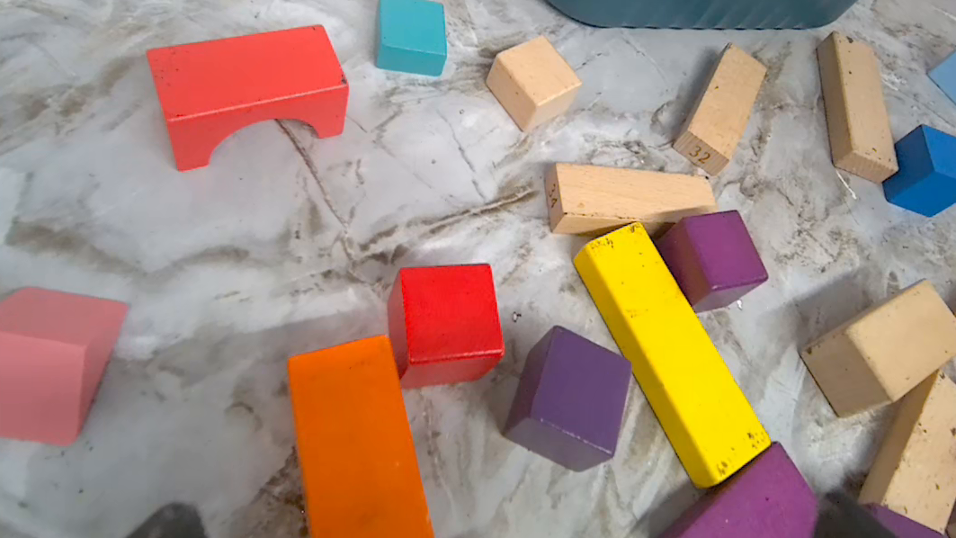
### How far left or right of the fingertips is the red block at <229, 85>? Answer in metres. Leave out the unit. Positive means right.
-0.091

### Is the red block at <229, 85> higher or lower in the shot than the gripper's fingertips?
higher

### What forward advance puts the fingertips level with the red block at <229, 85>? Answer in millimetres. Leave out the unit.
125

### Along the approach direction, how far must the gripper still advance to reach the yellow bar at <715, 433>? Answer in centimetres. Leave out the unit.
8.8

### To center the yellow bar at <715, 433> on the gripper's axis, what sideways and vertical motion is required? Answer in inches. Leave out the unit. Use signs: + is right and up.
[2.8, -3.1]

